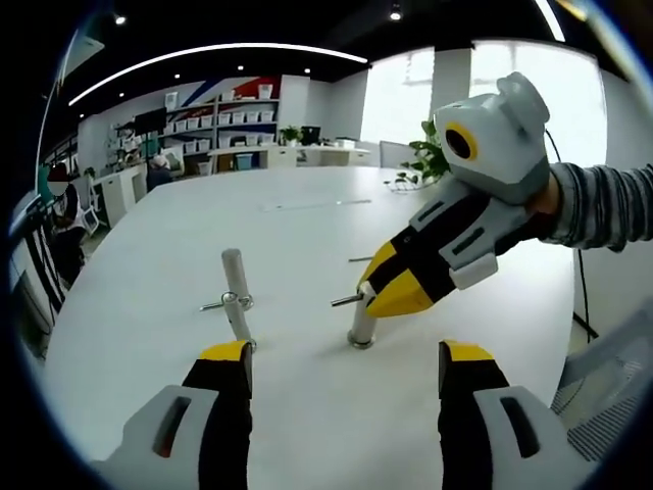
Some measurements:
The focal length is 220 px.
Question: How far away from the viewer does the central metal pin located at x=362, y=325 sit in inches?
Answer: It's 6.9 in away.

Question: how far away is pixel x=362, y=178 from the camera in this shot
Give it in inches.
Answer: Approximately 36.0 in.

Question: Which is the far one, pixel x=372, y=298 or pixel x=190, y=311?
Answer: Pixel x=190, y=311 is more distant.

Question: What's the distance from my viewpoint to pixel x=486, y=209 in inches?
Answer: 4.8 in.

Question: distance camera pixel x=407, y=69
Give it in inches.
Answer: It's 101.8 in away.

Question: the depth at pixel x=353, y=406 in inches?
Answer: Around 5.2 in.

